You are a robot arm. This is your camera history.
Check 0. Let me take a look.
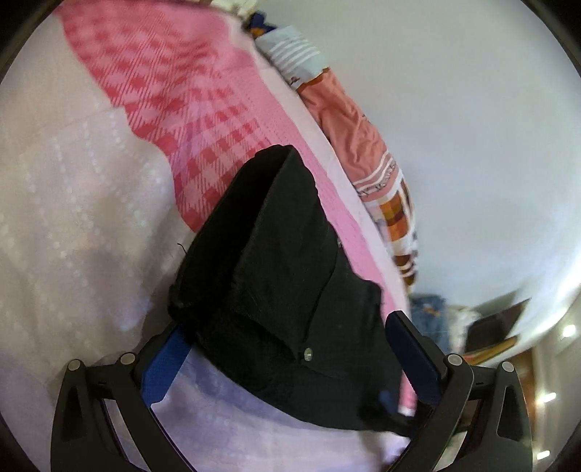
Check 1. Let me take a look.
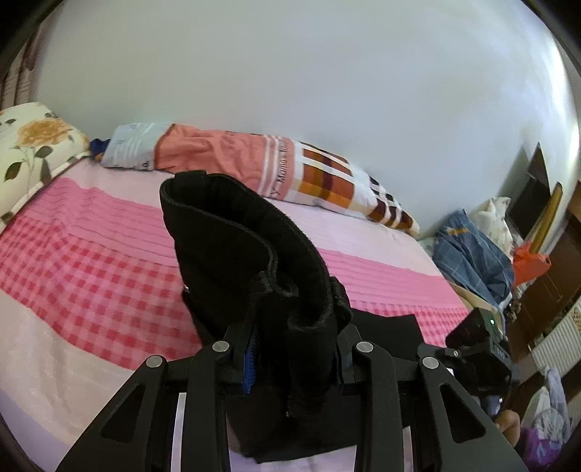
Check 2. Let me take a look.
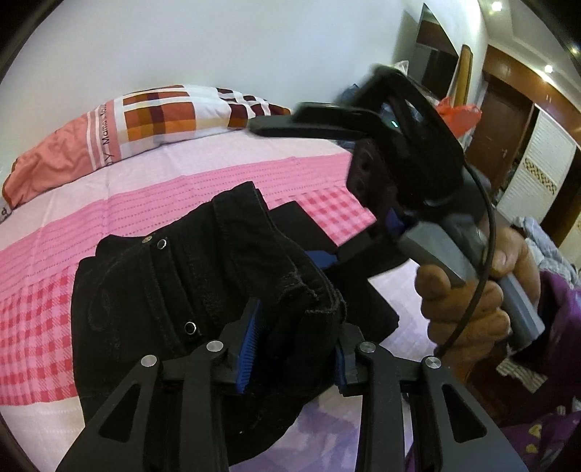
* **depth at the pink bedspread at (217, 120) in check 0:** 17 cm
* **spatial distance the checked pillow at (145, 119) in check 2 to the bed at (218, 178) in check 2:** 24 cm
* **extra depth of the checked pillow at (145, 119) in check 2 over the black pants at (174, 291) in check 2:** 23 cm
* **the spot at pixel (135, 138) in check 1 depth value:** 40 cm
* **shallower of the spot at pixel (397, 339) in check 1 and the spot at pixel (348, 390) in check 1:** the spot at pixel (348, 390) in check 1
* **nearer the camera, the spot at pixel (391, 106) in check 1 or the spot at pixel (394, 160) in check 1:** the spot at pixel (391, 106) in check 1
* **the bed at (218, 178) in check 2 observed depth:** 36 cm
